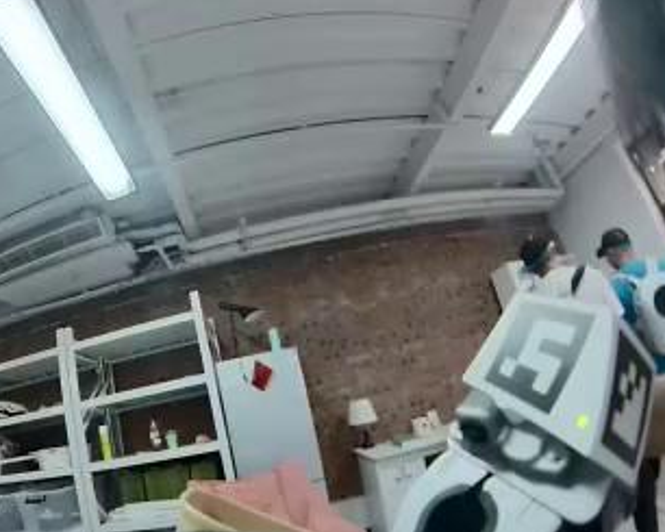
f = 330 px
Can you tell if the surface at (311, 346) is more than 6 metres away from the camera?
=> No
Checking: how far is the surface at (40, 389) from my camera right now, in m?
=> 2.013 metres
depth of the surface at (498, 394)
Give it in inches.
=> 6.9 inches
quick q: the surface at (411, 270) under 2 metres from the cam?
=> No
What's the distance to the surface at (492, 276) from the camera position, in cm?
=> 354.4 centimetres
